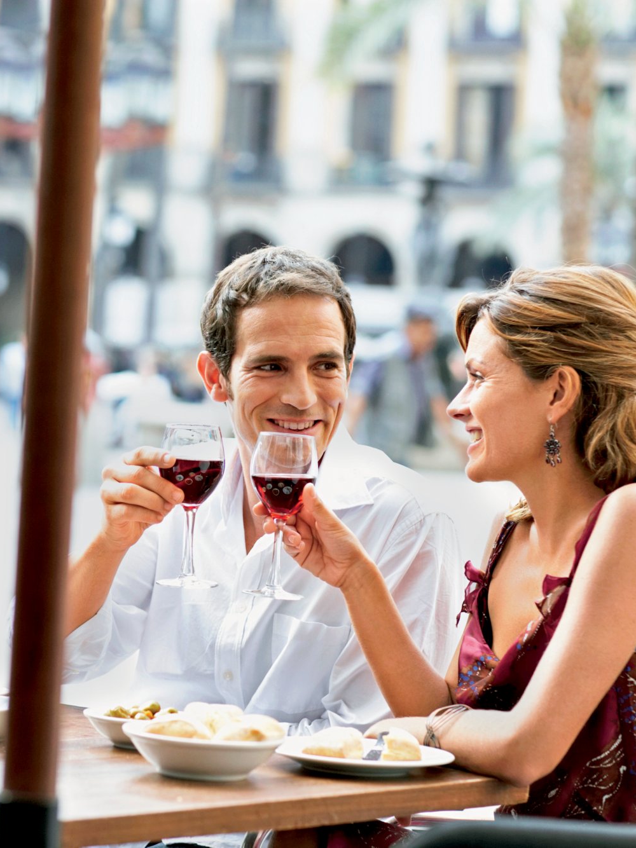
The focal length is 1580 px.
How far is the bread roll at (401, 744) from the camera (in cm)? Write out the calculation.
Opposite edges: (382, 752), (421, 752)
Actual size ~ 5.5 cm
Size in pixels = 421 - 382 = 39 px
Distance = focal length * actual size / size in pixels = 1580 * 5.5 / 39 = 222.8 cm
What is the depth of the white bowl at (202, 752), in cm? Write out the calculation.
Opposite edges: (123, 726), (279, 746)
Actual size ~ 20.6 cm
Size in pixels = sqrt((279 - 123)**2 + (746 - 726)**2) = 157 px
Distance = focal length * actual size / size in pixels = 1580 * 20.6 / 157 = 207.3 cm
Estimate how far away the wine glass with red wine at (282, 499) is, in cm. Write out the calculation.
Opposite edges: (287, 433), (272, 598)
Actual size ~ 25.9 cm
Size in pixels = sqrt((287 - 272)**2 + (598 - 433)**2) = 166 px
Distance = focal length * actual size / size in pixels = 1580 * 25.9 / 166 = 246.5 cm
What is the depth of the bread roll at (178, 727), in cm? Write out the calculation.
Opposite edges: (144, 727), (211, 734)
Actual size ~ 9.0 cm
Size in pixels = sqrt((211 - 144)**2 + (734 - 727)**2) = 67 px
Distance = focal length * actual size / size in pixels = 1580 * 9.0 / 67 = 212.2 cm
